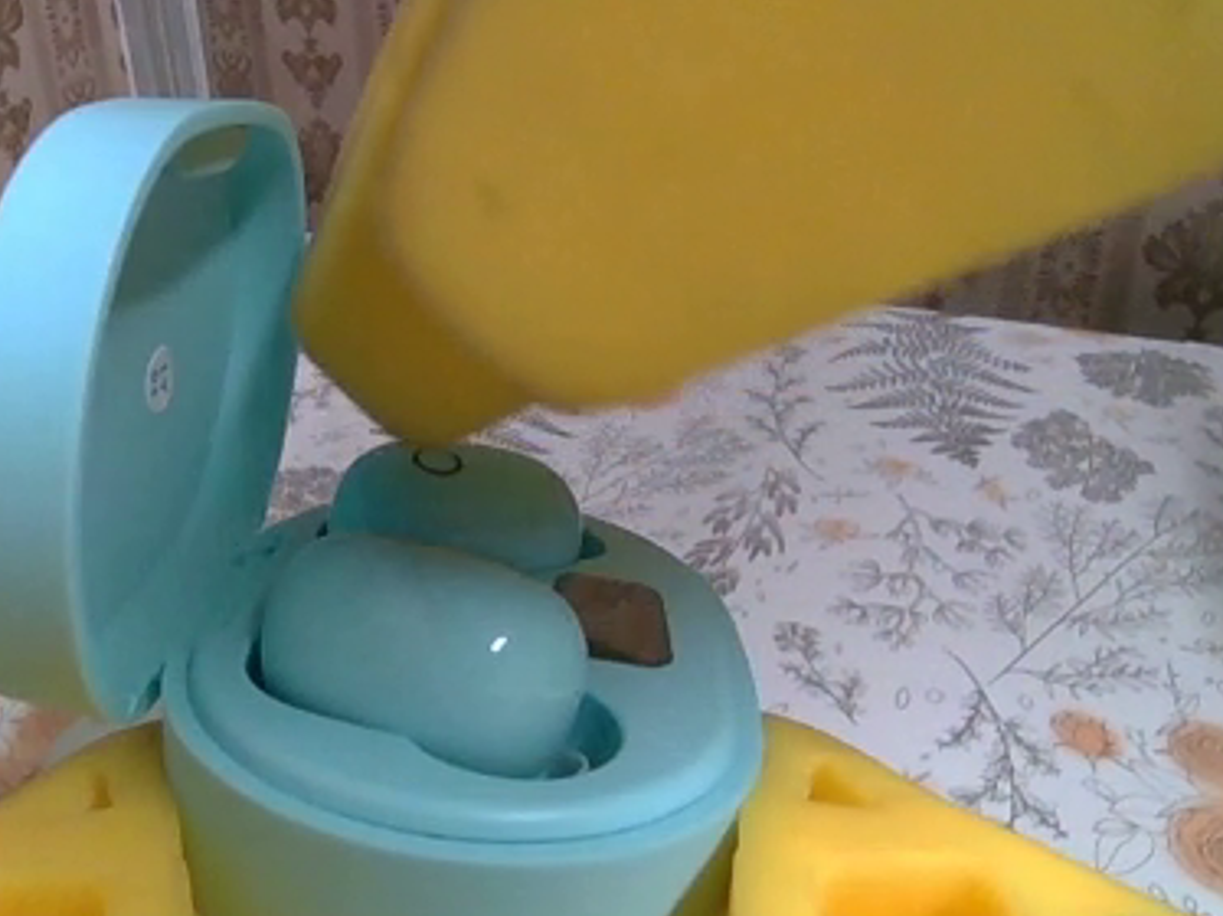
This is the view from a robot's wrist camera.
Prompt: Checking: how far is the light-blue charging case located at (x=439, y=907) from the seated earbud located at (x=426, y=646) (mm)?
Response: It's about 15 mm.

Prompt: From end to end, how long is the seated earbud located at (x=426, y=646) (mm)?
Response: Around 20 mm long.

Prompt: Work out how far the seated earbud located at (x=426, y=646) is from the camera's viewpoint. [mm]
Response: The camera is 75 mm from the seated earbud located at (x=426, y=646).

